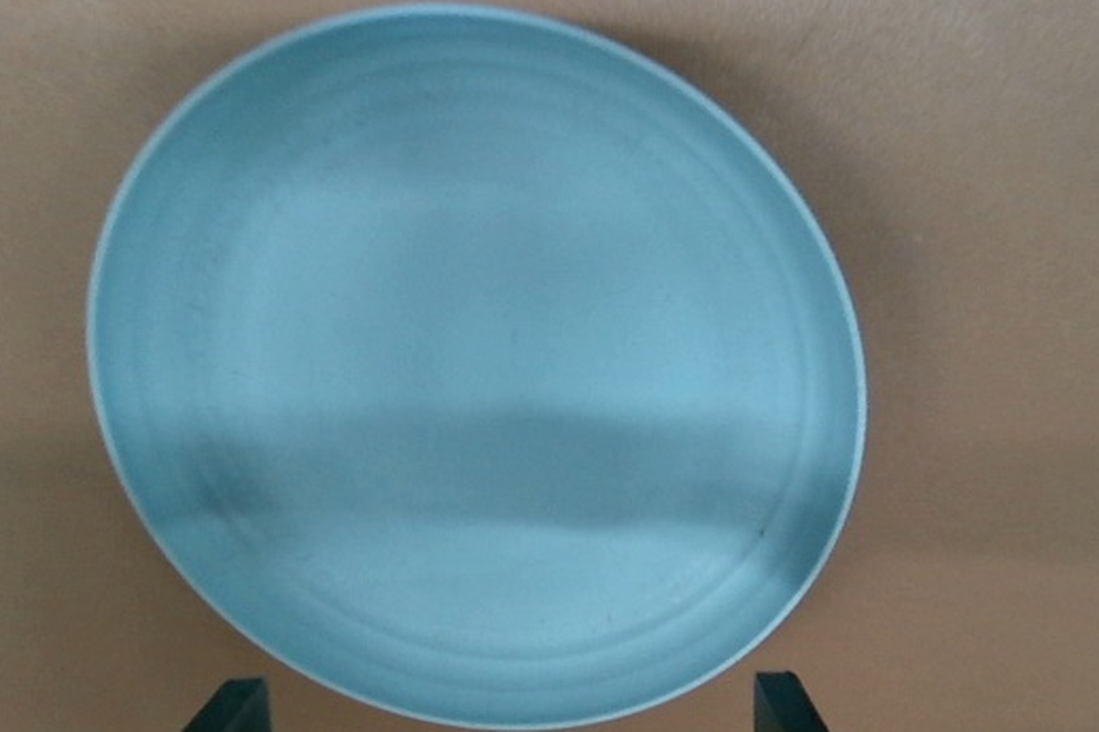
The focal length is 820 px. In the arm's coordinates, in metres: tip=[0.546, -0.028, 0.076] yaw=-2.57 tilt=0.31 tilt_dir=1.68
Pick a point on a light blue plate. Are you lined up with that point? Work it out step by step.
Light blue plate: pixel (476, 344)
Going straight down, the gripper lands at: (568, 483)
Error right in the picture ≈ -0.025 m
Error up in the picture ≈ 0.042 m
Picture right, in the arm's axes = (cos(yaw), sin(yaw)) = (cos(-2.57), sin(-2.57)) = (-0.841, -0.541)
Picture up, in the arm's axes = (-sin(yaw), cos(yaw)) = (0.541, -0.841)
Move = error right × picture right + error up × picture up = -0.025 × (-0.841, -0.541) + 0.042 × (0.541, -0.841) = (0.044, -0.022) m
Target = tip + move = (0.546, -0.028) + (0.044, -0.022) = (0.590, -0.050) m
Length of the move = √(0.044² + (-0.022)²) = 0.049 m
Lined up (within 0.02 m)? 0.049 ≥ 0.02, so no
